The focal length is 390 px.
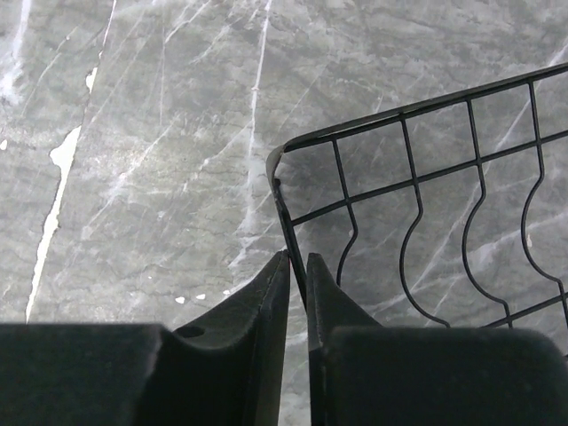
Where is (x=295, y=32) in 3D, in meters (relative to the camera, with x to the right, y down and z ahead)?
(0.006, -0.092, 0.196)

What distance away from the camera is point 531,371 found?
0.098ft

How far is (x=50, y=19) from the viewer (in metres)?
0.184

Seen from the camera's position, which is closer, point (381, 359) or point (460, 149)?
point (381, 359)

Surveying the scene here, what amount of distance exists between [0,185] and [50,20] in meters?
0.081

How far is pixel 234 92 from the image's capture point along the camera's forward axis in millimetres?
197

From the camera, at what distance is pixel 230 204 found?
20.4 centimetres

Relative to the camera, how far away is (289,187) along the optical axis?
206 millimetres

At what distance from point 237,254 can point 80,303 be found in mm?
82

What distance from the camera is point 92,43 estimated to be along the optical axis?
0.615 ft

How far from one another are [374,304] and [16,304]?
7.33 inches

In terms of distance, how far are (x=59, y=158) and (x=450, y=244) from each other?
0.697ft

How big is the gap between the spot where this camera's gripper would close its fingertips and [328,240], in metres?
0.065

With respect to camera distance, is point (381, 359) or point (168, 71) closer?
point (381, 359)

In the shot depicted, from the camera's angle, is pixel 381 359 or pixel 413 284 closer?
pixel 381 359

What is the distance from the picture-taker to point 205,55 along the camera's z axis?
7.60 inches

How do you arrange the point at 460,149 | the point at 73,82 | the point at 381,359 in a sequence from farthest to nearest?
1. the point at 460,149
2. the point at 73,82
3. the point at 381,359

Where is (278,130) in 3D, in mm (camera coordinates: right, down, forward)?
(-3, -43, 201)

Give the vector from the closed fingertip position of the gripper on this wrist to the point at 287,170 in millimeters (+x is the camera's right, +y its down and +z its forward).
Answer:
(-3, -40, 55)

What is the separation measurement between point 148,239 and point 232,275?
4.7 centimetres

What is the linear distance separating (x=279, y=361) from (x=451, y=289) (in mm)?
167

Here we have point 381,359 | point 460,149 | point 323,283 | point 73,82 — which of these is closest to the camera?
point 381,359

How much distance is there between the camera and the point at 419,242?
0.217 metres

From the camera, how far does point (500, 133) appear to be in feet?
0.703

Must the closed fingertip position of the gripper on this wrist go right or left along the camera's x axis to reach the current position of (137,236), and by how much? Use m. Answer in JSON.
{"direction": "left", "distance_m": 0.080}

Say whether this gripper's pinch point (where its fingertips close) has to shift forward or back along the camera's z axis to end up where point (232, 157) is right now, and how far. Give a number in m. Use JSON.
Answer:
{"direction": "forward", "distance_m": 0.051}

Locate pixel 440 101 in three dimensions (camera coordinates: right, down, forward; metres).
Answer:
(0.086, -0.061, 0.205)
